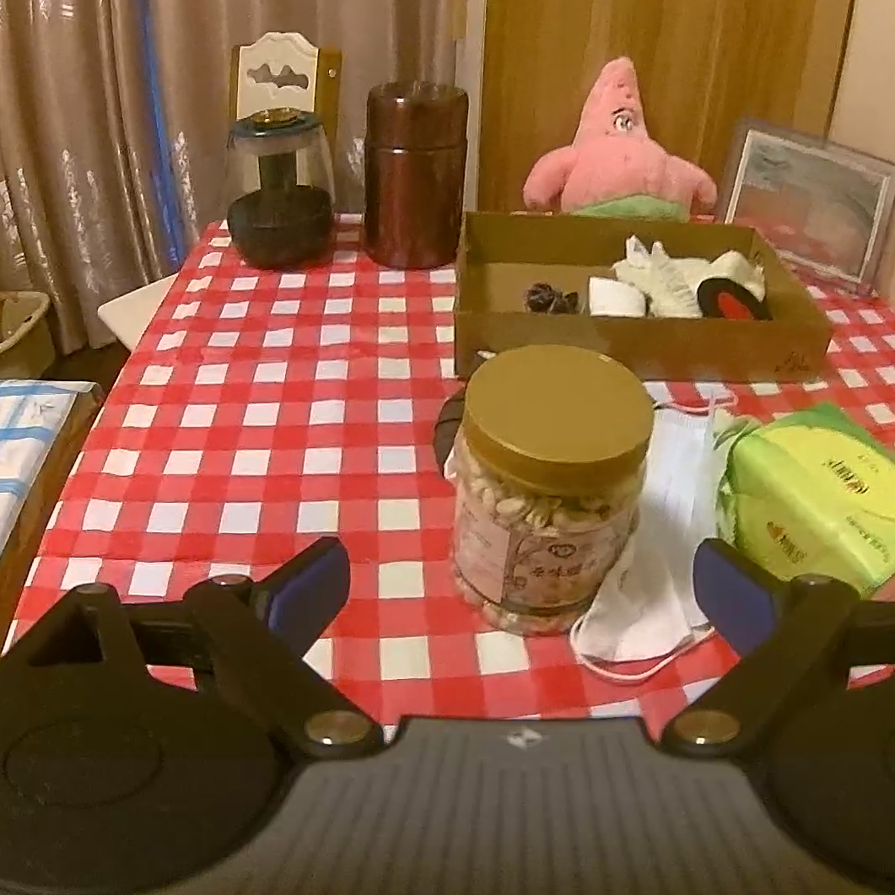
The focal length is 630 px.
In real life, the jar located at (555,428) is about 6.4in long.
The span of the jar located at (555,428) from edge to edge is 3.6in.
The z-distance from the camera to the cardboard box located at (508,254) is 26.7in.
